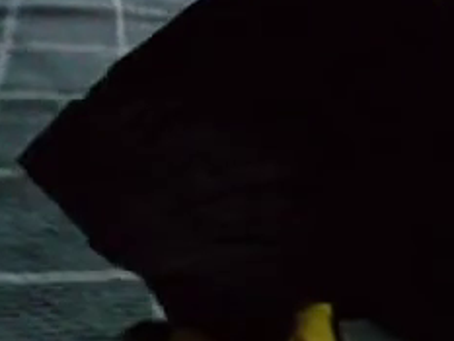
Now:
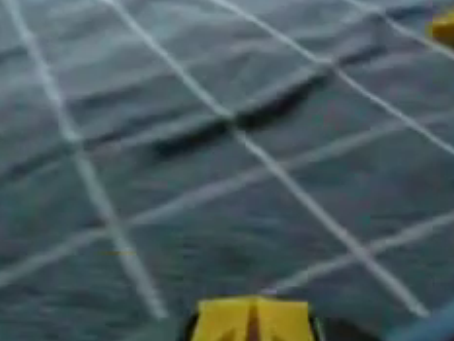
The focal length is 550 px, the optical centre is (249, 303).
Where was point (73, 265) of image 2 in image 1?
[98, 298]
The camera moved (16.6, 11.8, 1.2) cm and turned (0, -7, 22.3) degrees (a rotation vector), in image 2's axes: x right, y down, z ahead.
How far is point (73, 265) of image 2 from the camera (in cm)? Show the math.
Match in image 1: (98, 298)
Lens distortion: too large to triangulate
Estimated depth ≈ 82.4 cm
